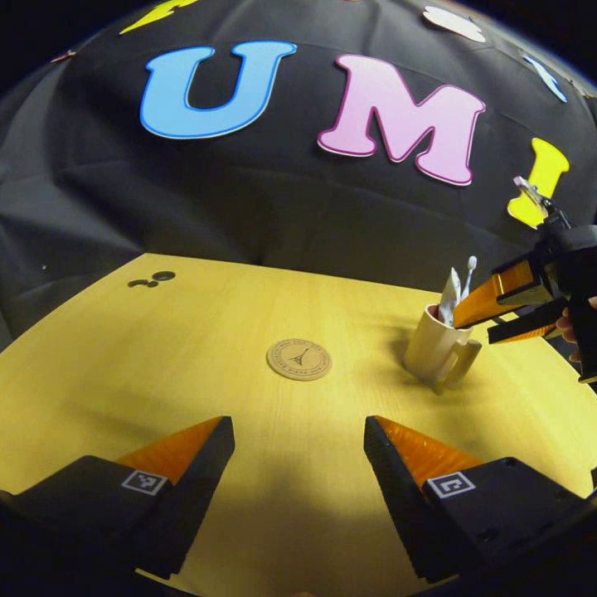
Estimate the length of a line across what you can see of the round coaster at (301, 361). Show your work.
Physical size ≈ 8.5 cm
Opposite edges: (267, 359), (330, 359)
Apparent size = 330 − 267 = 63 px
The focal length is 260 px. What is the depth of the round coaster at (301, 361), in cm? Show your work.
Depth = focal length × physical size ÷ apparent size = 260 × 8.5 ÷ 63 = 35.1 cm
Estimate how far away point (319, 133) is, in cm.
41.0
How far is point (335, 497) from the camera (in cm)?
17.4
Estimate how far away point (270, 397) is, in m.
0.28
